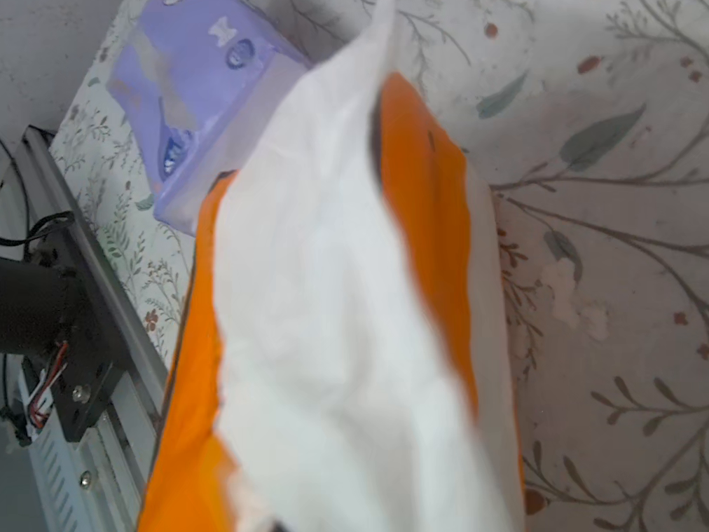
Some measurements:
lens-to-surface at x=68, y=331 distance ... 14 in.
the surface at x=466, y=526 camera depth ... 3 in.
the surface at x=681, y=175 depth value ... 6 in.
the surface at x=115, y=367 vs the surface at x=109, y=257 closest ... The surface at x=115, y=367.
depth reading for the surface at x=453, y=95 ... 8 in.
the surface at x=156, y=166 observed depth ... 10 in.
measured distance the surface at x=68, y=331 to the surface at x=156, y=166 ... 7 in.
